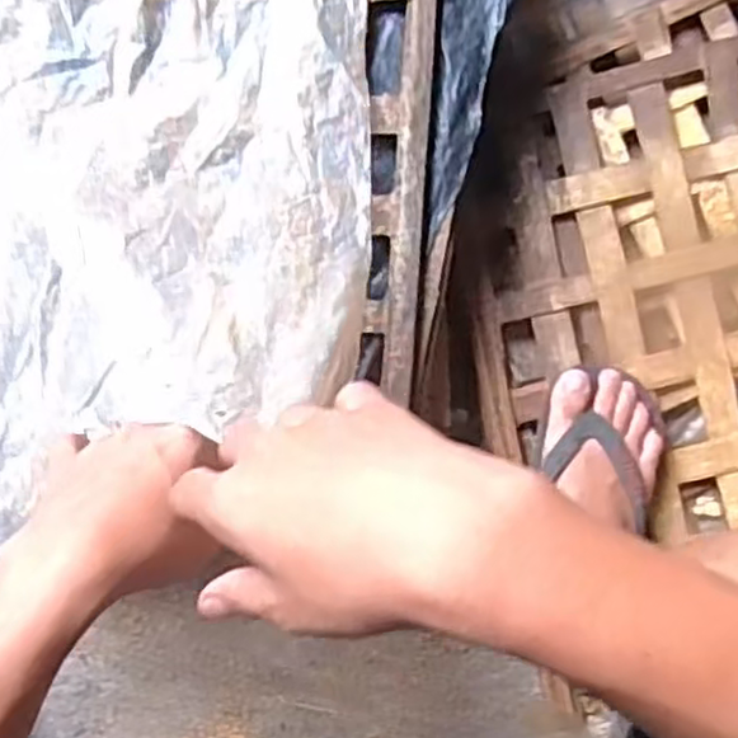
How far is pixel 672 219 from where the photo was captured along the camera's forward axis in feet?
2.437

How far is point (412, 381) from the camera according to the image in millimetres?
639

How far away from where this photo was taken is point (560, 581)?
23.8 centimetres

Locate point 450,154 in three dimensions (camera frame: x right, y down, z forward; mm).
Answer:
(54, -146, 664)

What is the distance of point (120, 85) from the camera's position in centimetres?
65.0

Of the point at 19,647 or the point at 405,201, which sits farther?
the point at 405,201

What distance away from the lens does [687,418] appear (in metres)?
0.747

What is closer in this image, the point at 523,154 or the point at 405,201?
the point at 405,201

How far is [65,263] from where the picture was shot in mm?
573

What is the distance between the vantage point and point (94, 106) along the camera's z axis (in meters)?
0.644

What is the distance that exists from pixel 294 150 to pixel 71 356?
21.4 centimetres

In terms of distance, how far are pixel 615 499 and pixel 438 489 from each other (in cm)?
46.4

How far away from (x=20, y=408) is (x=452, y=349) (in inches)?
13.77

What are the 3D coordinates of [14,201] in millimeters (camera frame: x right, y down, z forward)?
(-243, -111, 605)

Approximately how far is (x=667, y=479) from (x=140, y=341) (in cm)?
43.2

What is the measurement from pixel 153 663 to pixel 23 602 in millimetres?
444

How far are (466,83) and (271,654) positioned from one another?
1.548 ft

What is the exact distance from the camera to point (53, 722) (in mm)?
703

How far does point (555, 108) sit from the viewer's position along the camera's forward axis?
2.461 feet

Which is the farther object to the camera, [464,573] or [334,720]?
[334,720]

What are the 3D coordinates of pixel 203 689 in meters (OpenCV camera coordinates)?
(-0.142, 0.274, 0.716)

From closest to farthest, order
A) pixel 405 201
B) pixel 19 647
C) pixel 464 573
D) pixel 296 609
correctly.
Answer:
pixel 464 573
pixel 296 609
pixel 19 647
pixel 405 201

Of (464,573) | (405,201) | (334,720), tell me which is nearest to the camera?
(464,573)
